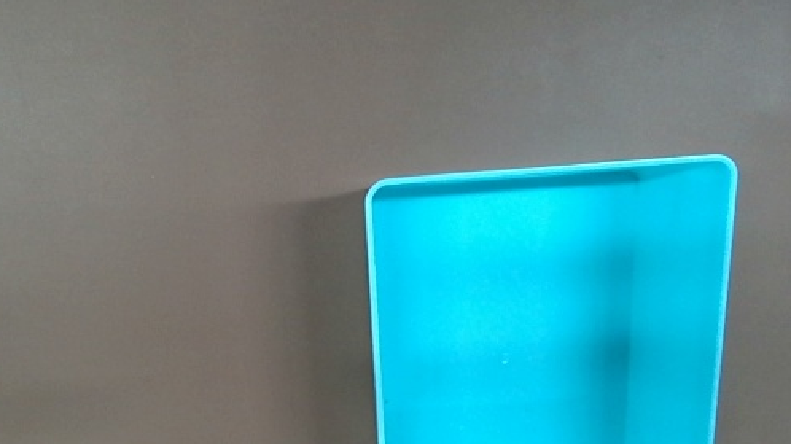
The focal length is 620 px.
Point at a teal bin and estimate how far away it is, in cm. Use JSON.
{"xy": [551, 298], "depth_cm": 51.2}
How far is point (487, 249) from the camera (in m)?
0.503
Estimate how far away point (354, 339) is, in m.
0.516
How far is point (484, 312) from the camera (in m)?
0.514
